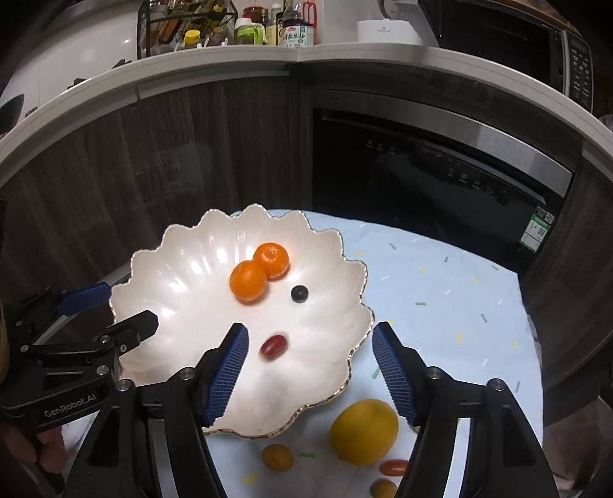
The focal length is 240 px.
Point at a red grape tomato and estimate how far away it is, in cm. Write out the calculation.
Location: (274, 346)
Edge pixels: (263, 358), (285, 336)
Size in the image = √((285 - 263)² + (358 - 336)²) = 31 px
Physical size ≈ 3.0 cm
Depth = focal length · physical size / size in the image = 240 · 3.0 / 31 = 23.2 cm
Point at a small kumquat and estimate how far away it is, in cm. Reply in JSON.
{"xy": [277, 456], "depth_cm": 14.2}
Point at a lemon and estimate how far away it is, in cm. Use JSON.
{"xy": [363, 430], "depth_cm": 13.8}
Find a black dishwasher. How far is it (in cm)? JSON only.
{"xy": [440, 184], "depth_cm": 39.1}
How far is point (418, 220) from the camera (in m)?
0.47
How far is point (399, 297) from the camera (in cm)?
28.9
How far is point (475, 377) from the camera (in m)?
0.20
